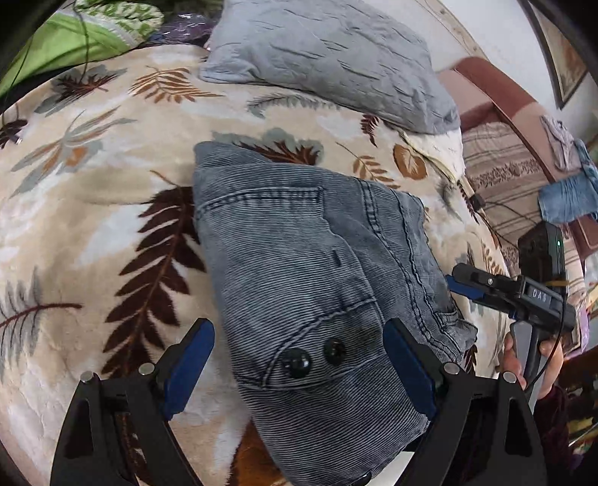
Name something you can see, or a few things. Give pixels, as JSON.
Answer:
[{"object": "striped sofa", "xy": [506, 175]}, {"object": "grey quilted pillow", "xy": [328, 58]}, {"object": "leaf-patterned blanket", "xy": [90, 224]}]

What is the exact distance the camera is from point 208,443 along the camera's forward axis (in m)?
0.089

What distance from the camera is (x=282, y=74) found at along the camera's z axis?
34.3 cm

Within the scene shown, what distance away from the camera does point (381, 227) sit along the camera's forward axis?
0.592 feet

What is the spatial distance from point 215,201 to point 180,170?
0.272 ft

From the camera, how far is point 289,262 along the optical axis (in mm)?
125

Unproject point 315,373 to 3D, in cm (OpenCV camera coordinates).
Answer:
(0.8, 6.2, 9.8)

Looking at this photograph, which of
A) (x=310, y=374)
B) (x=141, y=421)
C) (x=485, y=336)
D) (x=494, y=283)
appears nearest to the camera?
(x=141, y=421)

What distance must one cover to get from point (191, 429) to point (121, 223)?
0.145 m

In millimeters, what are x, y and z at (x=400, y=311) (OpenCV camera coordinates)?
(67, 44, 139)

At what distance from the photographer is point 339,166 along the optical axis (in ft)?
0.975

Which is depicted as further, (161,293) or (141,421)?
(161,293)

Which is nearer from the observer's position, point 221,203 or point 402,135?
point 221,203

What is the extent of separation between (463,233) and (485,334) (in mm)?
178

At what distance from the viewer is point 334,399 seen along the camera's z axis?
9.3 cm

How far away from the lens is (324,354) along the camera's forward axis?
105 millimetres

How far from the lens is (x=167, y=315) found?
121mm

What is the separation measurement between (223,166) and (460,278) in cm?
21.7
